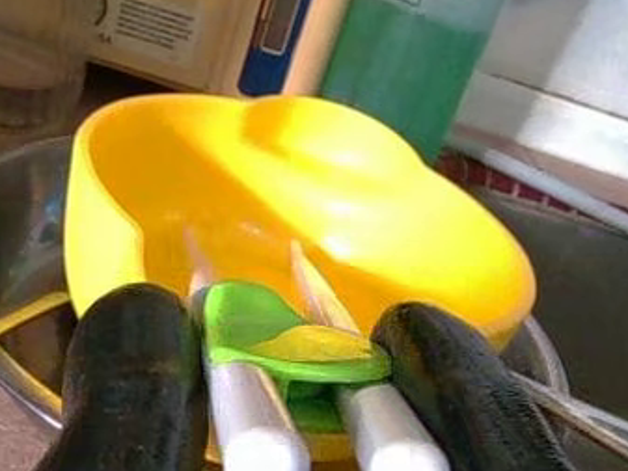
Seen from the camera, which is farther off, the green clip at pixel (287, 345) or the point at (377, 43)?
Answer: Farther: the point at (377, 43)
Estimate the true distance between the point at (256, 421) and the point at (138, 151).
Answer: Roughly 0.134 metres in a straight line.
Tell me whether the point at (436, 270) is closer to the camera than the point at (429, 349). Reply YES or NO.
Answer: NO.
Give me the depth of the point at (138, 151).
Answer: I'd say 0.193 metres.
which is deeper the point at (256, 421) or the point at (27, 94)
Answer: I think the point at (27, 94).
Work out how far the point at (226, 218) is from the camera's viewpoint.
Answer: Depth: 0.220 metres.
Checking: how far is the point at (436, 270) from the green clip at pixel (287, 345)?
Answer: roughly 0.124 metres
